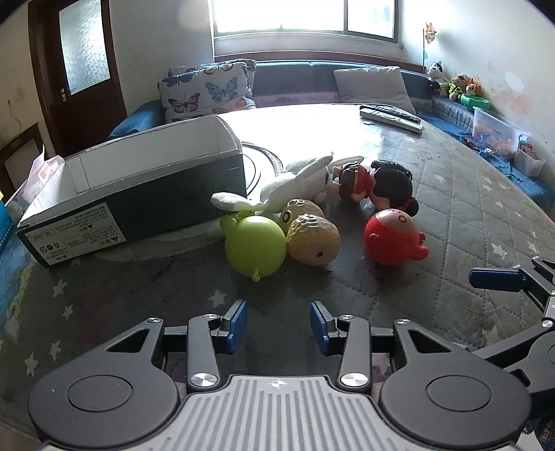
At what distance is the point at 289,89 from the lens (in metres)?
1.70

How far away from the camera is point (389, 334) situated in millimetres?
93

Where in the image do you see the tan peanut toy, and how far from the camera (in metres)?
(312,238), 0.200 metres

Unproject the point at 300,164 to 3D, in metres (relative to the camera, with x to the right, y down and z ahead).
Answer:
(0.022, -0.082, 0.261)

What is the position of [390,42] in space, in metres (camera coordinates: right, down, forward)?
(1.251, -2.279, 2.057)

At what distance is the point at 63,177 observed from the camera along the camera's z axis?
0.967 feet

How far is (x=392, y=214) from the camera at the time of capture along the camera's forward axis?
195 millimetres

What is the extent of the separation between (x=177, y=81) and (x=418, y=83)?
1.98 metres

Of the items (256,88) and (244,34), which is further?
(244,34)

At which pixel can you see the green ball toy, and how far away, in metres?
(255, 245), 0.190 metres

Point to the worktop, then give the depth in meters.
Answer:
[468, 194], 0.310 meters

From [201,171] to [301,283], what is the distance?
14.2cm

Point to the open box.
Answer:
(139,194)

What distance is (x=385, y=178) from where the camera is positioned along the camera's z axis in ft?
0.81

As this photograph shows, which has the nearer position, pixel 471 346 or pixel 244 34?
pixel 471 346

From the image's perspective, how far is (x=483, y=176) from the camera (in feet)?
1.18

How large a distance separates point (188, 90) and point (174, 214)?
5.065 feet

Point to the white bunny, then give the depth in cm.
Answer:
[295, 184], 24.4 cm

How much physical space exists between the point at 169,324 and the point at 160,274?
0.06 meters

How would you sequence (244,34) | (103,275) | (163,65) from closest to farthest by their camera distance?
(103,275), (163,65), (244,34)

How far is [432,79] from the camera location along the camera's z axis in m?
1.73

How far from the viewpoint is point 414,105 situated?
1.79 meters
